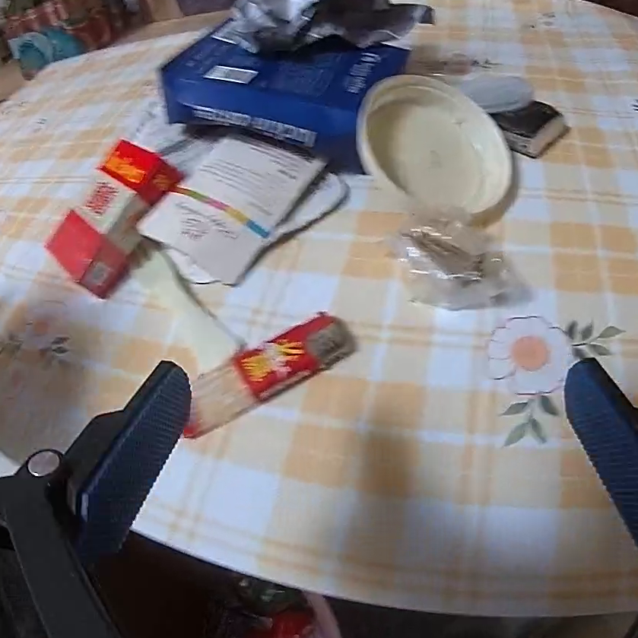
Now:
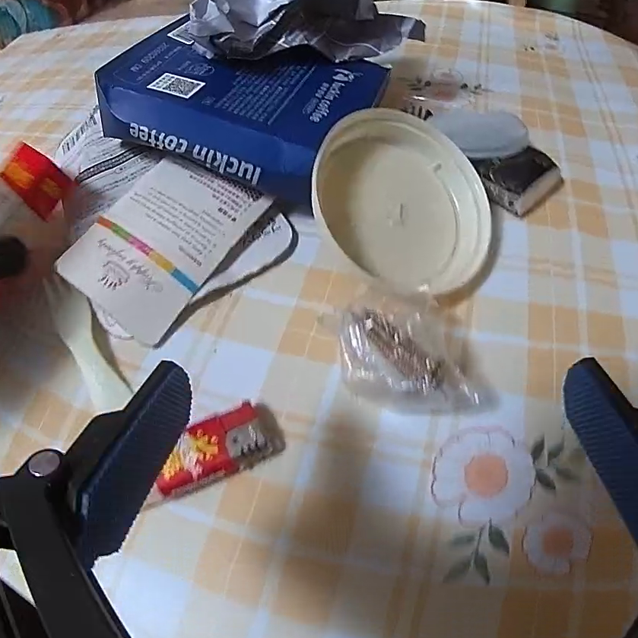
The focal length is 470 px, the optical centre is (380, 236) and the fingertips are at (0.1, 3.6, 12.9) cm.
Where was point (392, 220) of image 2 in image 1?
[428, 163]
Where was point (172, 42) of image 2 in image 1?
[218, 42]
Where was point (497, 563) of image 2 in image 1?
[550, 426]
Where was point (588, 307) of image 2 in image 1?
[601, 222]
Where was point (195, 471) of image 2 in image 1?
[284, 371]
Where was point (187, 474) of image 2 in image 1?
[276, 376]
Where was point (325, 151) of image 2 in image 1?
[364, 113]
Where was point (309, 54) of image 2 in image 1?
[337, 43]
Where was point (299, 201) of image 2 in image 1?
[347, 161]
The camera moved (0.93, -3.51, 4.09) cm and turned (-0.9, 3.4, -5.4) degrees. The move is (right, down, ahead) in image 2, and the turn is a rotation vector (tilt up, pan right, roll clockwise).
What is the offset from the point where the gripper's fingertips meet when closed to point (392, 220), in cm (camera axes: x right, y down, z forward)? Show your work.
In image 1: (428, 163)
Lens distortion: small
Corrected for the turn = (428, 163) rotated by (0.9, -3.4, 5.4) degrees = (407, 159)
Parallax in y = 159 - 220 = -61 px
Pixels from centre = 159 - 236 = -77 px
Depth = (focal length * move down - pixels from centre * move ahead) / parallax = (470 * (-3.51) - (-77) * 4.09) / (-61) = (-1649.7 - (-314.93)) / (-61) = -1334.77 / (-61) = 21.9 cm
Right of the camera = (x - centre x) * depth / focal length = (392 - 380) * 21.9 / 470 = 0.6 cm
Down from the camera = (y - centre y) * depth / focal length = (220 - 236) * 21.9 / 470 = -0.7 cm
From the fingertips = (right, down, depth) - fingertips = (0.6, -0.7, 21.9) - (0.1, 3.6, 12.9) = (0.5, -4.3, 9.0) cm
Between the fingers? no
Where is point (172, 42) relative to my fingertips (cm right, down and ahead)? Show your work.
In image 1: (218, 42)
Lens distortion: too large to triangulate
Depth by eye ~ 25.4 cm
Right of the camera ~ -13.0 cm
Down from the camera ~ -12.1 cm
From the fingertips = (right, down, depth) - fingertips = (-13.0, -12.1, 25.4) - (0.1, 3.6, 12.9) = (-13.1, -15.7, 12.5) cm
Between the fingers? no
